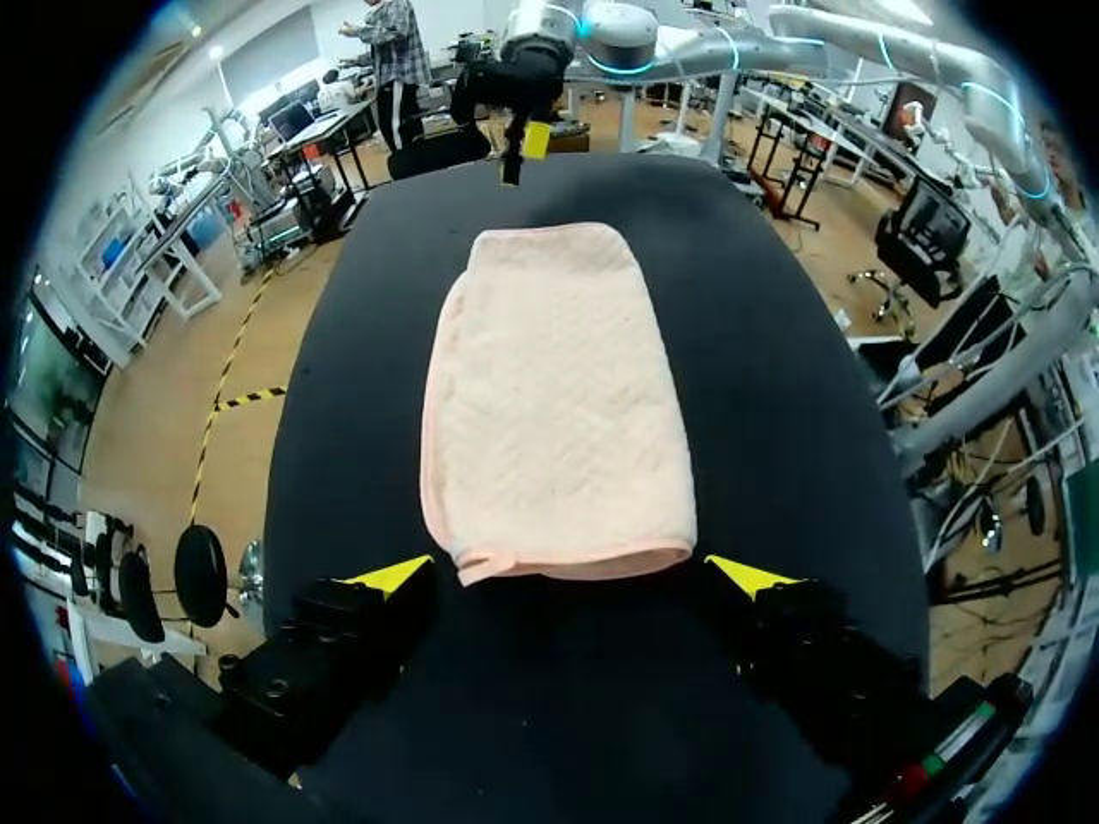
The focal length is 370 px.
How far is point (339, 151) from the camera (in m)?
1.631
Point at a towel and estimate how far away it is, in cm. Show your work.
Pixel: (553, 404)
Edges: (422, 415), (677, 395)
Size in the image = √((677 − 422)² + (415 − 395)²) = 256 px
Real size ≈ 21.3 cm
Depth = focal length × real size / size in the image = 370 × 21.3 / 256 = 30.8 cm
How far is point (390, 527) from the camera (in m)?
0.259
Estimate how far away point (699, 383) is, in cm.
31.3
